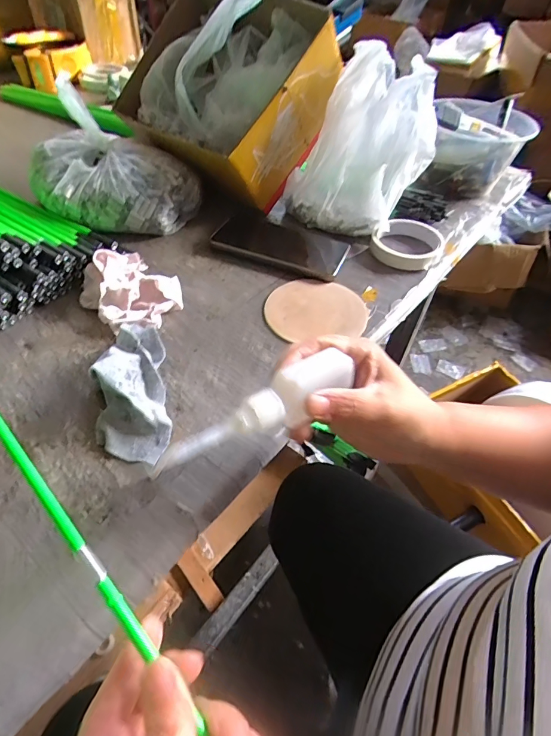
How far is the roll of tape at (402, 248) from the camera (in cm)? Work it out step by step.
Edge pixels: (369, 245), (444, 245)
Actual size ~ 9.5 cm
Size in pixels = 444 - 369 = 75 px
Focal length ~ 410 px
Distance from the camera = focal length * actual size / size in pixels = 410 * 9.5 / 75 = 51.9 cm
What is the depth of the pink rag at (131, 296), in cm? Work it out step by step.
Edge pixels: (79, 296), (182, 296)
Actual size ~ 10.8 cm
Size in pixels = 182 - 79 = 103 px
Distance from the camera = focal length * actual size / size in pixels = 410 * 10.8 / 103 = 43.0 cm
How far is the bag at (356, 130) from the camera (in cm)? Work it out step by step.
Edge pixels: (417, 57), (329, 232)
Actual size ~ 25.7 cm
Size in pixels = sqrt((417 - 329)**2 + (232 - 57)**2) = 196 px
Distance from the camera = focal length * actual size / size in pixels = 410 * 25.7 / 196 = 53.8 cm
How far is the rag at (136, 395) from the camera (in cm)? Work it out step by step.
Edge pixels: (124, 324), (137, 462)
Actual size ~ 11.6 cm
Size in pixels = sqrt((137 - 124)**2 + (462 - 324)**2) = 139 px
Distance from the camera = focal length * actual size / size in pixels = 410 * 11.6 / 139 = 34.2 cm
